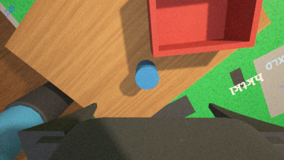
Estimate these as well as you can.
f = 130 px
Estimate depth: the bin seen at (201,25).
231 millimetres
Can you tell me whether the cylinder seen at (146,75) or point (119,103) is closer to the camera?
the cylinder seen at (146,75)
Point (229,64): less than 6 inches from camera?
nope
